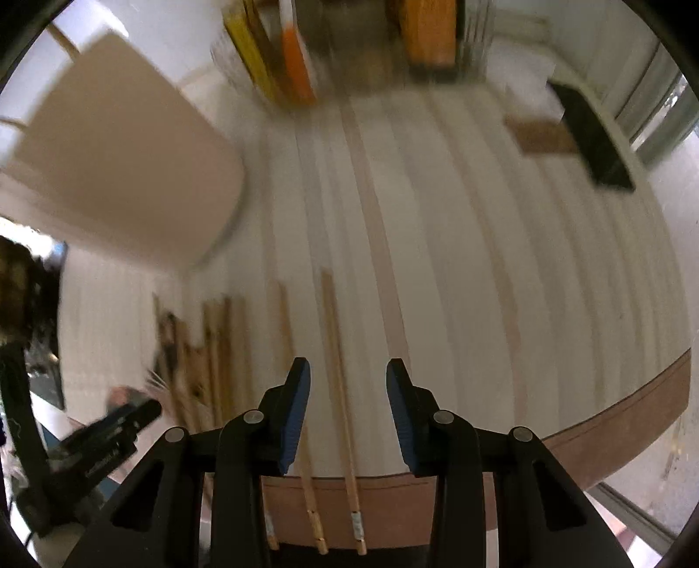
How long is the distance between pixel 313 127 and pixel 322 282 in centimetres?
15.7

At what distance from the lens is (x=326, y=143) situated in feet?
0.72

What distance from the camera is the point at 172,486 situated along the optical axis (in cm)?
4.0

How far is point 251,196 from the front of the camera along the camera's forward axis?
22.5 centimetres

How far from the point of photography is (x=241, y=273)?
216 millimetres

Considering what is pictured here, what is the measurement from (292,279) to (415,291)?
9.3 cm

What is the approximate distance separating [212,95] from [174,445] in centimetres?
42.5

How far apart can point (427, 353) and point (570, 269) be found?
0.454 feet

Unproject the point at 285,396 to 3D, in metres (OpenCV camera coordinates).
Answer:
(-0.020, 0.032, 0.082)

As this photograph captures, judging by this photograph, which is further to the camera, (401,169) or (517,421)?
(401,169)

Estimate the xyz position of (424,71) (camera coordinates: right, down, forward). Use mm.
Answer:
(72, -213, 179)

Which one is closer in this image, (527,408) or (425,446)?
(425,446)

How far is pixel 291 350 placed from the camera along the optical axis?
7.80 inches

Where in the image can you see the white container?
(122,166)

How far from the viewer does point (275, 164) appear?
0.23 m

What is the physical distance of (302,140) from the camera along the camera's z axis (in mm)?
224

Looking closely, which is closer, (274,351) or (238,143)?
(274,351)

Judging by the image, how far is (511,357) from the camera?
0.16m
